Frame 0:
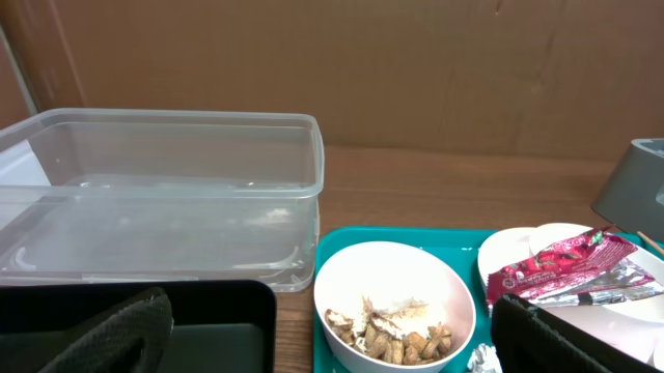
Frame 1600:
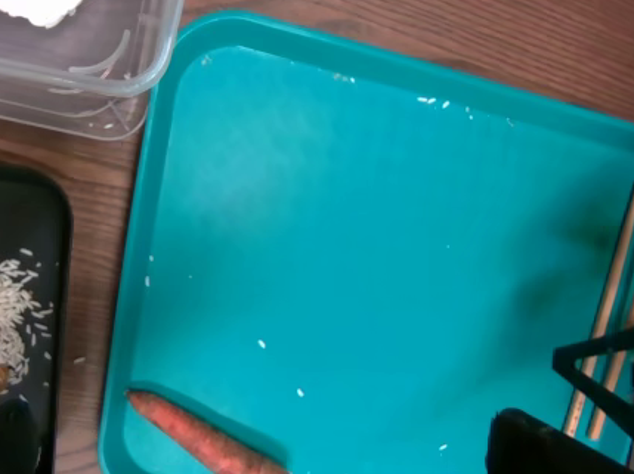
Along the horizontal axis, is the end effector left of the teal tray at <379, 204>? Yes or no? yes
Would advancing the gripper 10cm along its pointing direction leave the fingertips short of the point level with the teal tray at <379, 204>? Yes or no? yes
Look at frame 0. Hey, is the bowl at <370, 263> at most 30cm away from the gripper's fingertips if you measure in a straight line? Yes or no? yes
